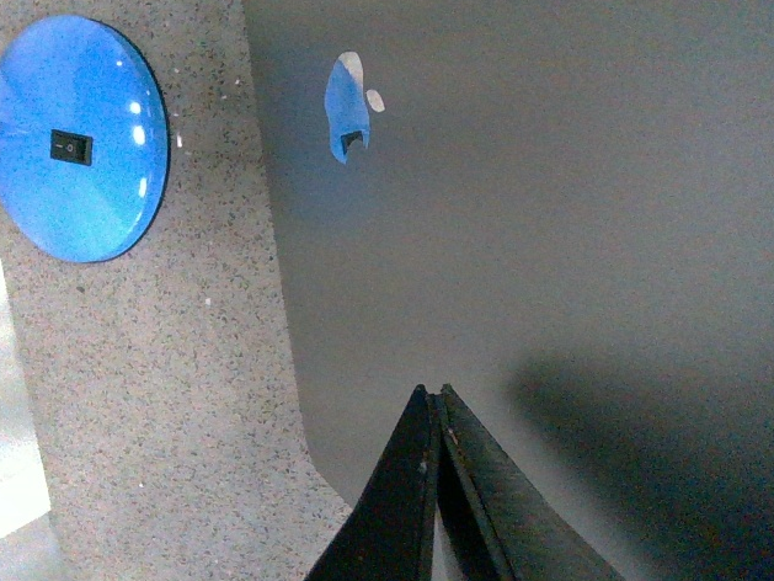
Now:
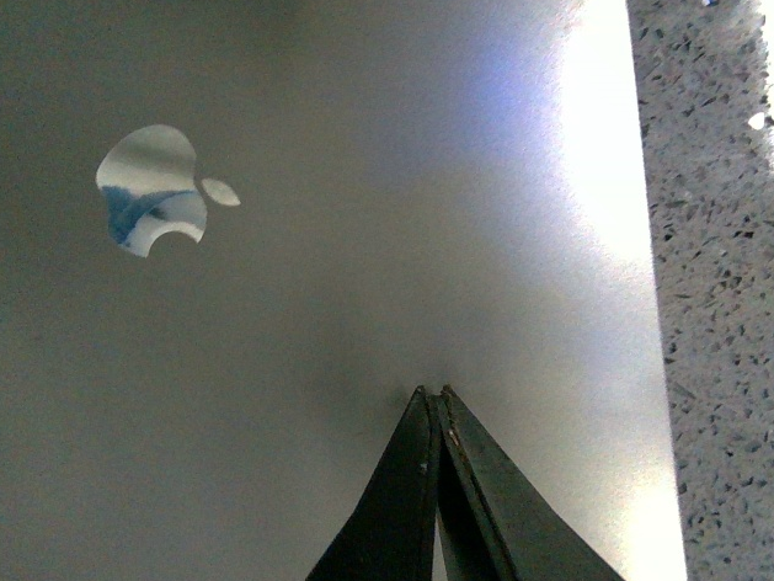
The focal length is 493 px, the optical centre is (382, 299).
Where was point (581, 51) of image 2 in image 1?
out of view
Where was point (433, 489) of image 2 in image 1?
on the gripper
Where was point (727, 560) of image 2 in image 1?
out of view
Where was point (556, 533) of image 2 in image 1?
on the gripper
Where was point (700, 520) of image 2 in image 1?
out of view
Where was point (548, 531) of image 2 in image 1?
on the gripper
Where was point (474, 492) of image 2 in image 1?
on the gripper
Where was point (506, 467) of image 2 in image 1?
on the gripper
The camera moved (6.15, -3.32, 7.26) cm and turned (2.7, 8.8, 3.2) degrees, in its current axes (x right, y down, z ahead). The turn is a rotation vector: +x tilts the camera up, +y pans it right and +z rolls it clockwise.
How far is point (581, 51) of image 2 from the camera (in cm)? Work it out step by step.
In image 1: out of view, so can't triangulate
Depth by eye ≈ 8.8 cm
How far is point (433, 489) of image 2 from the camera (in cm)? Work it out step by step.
In image 1: it moves with the camera, so can't triangulate
Depth by eye ≈ 7.0 cm
